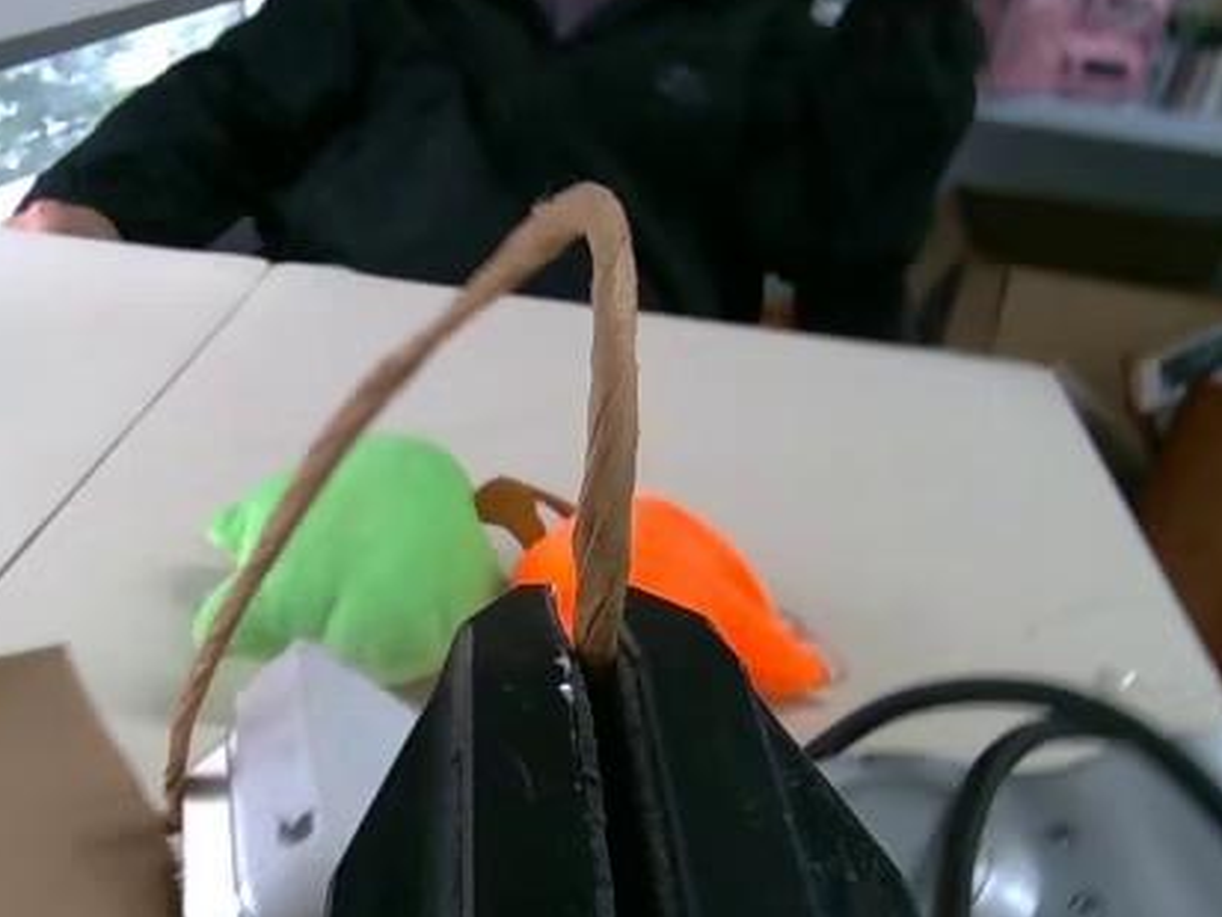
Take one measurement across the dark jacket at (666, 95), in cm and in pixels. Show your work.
Actual size ≈ 58.8 cm
Opposite edges: (225, 37), (963, 135)
Size in pixels = √((963 - 225)² + (135 - 37)²) = 744 px
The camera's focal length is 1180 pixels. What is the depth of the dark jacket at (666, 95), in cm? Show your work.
Depth = focal length × actual size / size in pixels = 1180 × 58.8 / 744 = 93.3 cm
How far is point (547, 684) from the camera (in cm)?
7.5
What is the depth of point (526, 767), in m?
0.068
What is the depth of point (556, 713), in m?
0.072
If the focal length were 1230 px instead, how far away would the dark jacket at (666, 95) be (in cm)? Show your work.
Depth = focal length × actual size / size in pixels = 1230 × 58.8 / 744 = 97.2 cm
